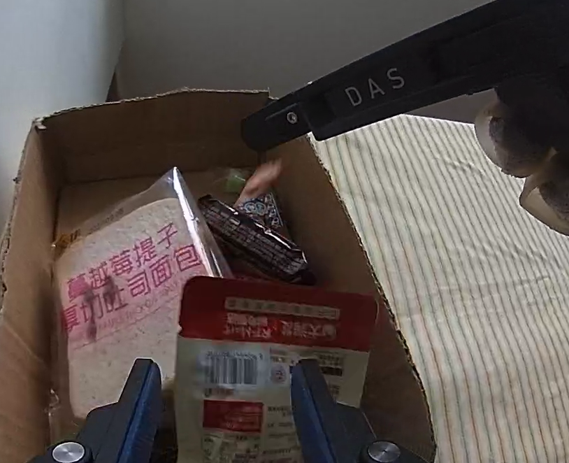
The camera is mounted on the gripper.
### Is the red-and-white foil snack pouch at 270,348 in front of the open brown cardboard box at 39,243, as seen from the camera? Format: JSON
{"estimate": true}

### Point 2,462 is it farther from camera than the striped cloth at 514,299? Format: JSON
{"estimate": false}

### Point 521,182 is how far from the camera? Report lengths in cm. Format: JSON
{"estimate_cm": 37.8}

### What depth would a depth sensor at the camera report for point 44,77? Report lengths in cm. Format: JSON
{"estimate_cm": 30.1}

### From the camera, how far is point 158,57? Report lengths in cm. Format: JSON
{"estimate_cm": 72.5}

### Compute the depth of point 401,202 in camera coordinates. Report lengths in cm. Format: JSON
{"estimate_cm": 32.2}

